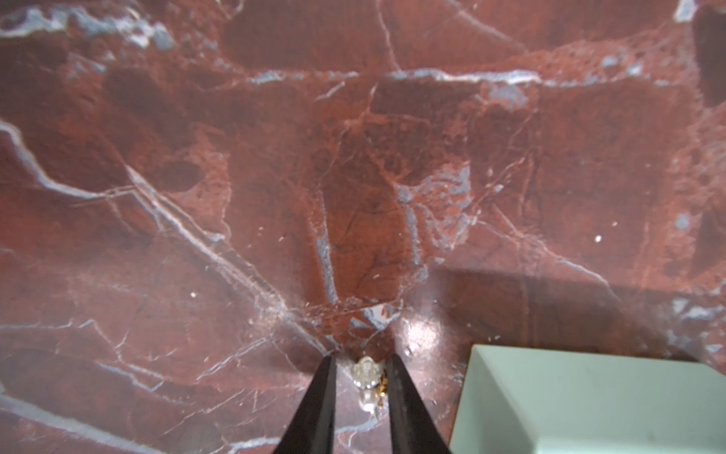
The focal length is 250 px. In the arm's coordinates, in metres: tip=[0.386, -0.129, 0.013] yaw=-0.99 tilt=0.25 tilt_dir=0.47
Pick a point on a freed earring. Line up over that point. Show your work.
Freed earring: at (367, 377)
Spot straight below the gripper: (361, 369)
Offset right in the picture: about 0.002 m
Offset up in the picture: about -0.001 m
Picture right, in the arm's axes = (cos(yaw), sin(yaw)) = (cos(-0.99), sin(-0.99)) = (0.549, -0.836)
Picture up, in the arm's axes = (-sin(yaw), cos(yaw)) = (0.836, 0.549)
Move = offset right * picture right + offset up * picture up = 0.002 * (0.549, -0.836) + (-0.001) * (0.836, 0.549) = (0.000, -0.002) m
Target = tip + move = (0.386, -0.129) + (0.000, -0.002) = (0.386, -0.131) m
Distance to move = sqrt(0.000^2 + (-0.002)^2) = 0.002 m
Lined up before moving (within 0.02 m)? 0.002 < 0.02, so yes
